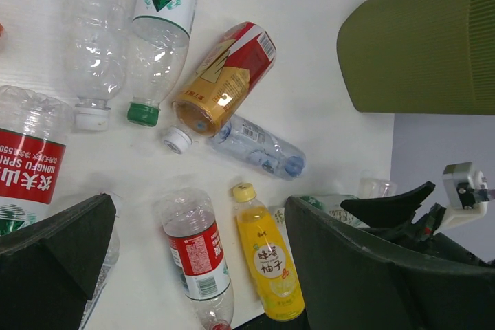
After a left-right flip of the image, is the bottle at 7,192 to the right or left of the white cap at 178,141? Right
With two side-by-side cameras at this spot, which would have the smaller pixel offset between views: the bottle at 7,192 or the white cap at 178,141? The white cap
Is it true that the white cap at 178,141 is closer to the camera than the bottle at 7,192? No
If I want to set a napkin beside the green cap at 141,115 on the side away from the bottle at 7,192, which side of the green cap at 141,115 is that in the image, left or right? Right
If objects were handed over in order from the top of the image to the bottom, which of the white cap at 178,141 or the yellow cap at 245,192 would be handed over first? The white cap
